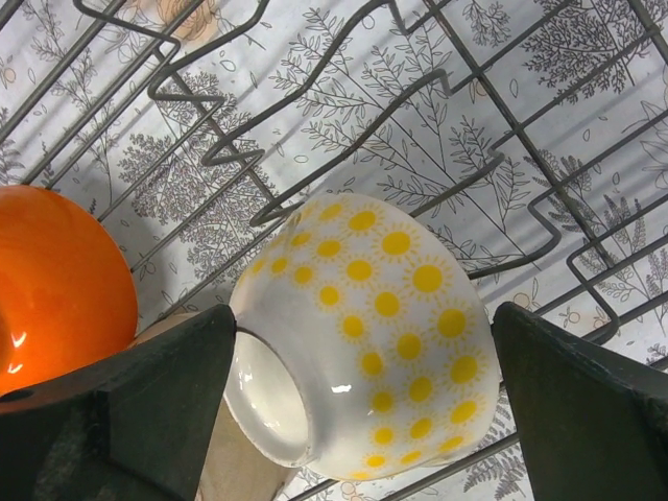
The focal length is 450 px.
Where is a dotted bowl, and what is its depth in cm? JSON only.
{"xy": [360, 394], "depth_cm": 13.4}
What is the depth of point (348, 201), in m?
0.166
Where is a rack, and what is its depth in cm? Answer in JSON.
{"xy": [222, 153], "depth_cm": 24.2}
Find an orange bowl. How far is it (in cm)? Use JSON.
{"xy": [28, 303], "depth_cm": 20.3}
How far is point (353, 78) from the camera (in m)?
0.220
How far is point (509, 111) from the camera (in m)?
0.212
